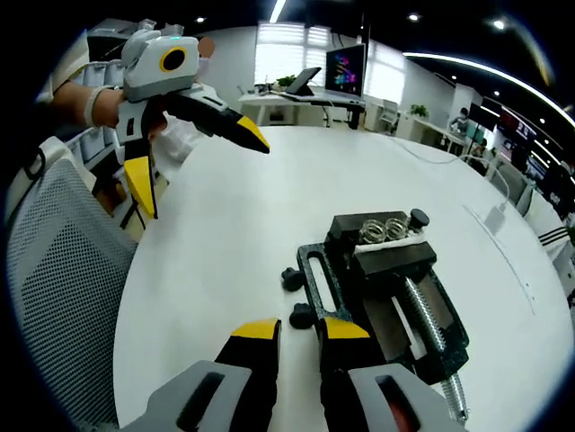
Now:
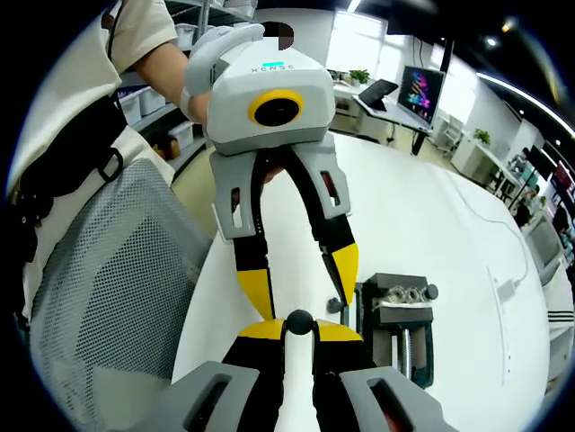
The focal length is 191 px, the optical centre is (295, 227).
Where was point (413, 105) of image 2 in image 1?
[341, 85]
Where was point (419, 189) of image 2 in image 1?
[363, 152]
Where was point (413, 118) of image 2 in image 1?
[343, 96]
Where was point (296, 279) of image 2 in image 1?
[233, 260]
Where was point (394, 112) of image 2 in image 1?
[323, 95]
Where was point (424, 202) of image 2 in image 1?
[373, 161]
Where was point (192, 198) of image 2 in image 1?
hidden
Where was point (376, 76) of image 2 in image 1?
hidden
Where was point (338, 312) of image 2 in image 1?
[301, 288]
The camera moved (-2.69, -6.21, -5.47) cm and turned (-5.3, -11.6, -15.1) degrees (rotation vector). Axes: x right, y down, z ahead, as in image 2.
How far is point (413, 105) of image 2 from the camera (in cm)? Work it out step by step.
Match in image 1: (341, 85)
Lens distortion: too large to triangulate
Depth by eye ≈ 56.6 cm
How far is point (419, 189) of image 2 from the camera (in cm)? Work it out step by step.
Match in image 1: (363, 152)
Lens distortion: too large to triangulate
Depth by eye ≈ 41.2 cm
